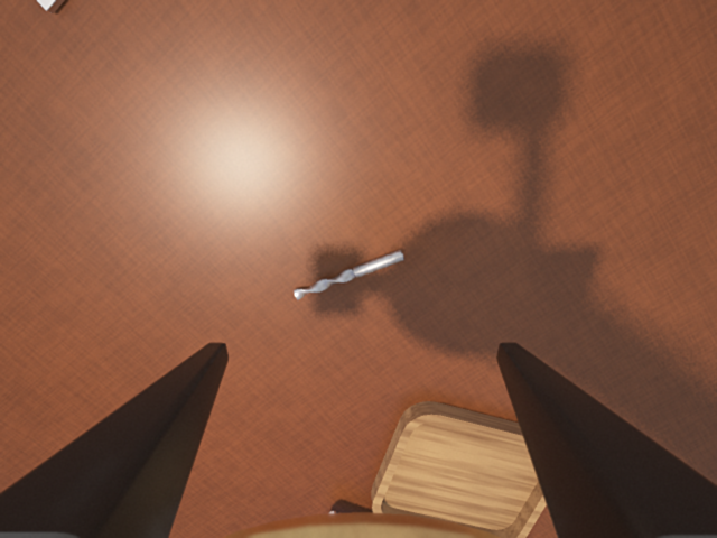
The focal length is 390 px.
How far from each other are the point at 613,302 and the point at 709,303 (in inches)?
2.37

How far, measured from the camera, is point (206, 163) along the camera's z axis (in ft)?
0.684

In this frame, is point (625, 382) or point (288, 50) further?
point (625, 382)

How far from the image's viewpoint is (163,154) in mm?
207

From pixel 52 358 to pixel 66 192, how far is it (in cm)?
11.1

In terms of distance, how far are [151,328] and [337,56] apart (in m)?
0.192

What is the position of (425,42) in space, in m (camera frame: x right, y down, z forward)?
(0.033, -0.112, 0.191)

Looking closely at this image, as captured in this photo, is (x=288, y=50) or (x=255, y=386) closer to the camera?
(x=288, y=50)

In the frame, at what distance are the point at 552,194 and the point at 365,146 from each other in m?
0.108

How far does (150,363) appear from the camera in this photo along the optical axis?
0.816 ft

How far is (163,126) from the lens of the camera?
20.2 cm

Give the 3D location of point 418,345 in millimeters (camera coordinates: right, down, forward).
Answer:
(38, 49, 246)

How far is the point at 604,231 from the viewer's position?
223 millimetres

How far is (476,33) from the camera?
7.47 inches

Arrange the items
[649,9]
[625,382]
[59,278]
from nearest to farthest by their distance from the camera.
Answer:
[649,9], [59,278], [625,382]

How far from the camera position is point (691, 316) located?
0.791 ft

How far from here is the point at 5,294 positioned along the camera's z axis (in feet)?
0.762

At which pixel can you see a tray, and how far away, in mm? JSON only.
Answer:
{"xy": [459, 471], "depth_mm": 276}
